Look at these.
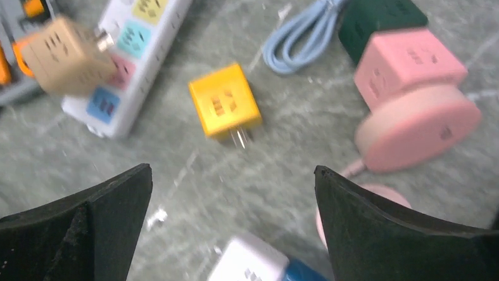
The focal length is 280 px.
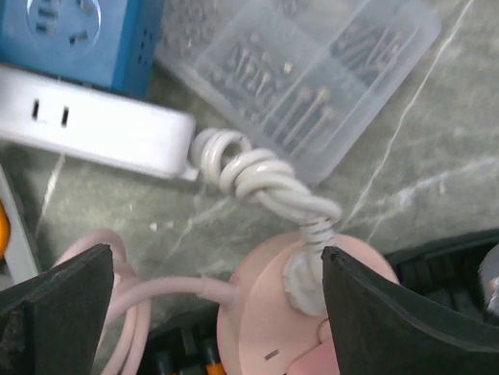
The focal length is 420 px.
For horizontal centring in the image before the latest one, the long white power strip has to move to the right.
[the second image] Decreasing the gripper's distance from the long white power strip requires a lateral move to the left.
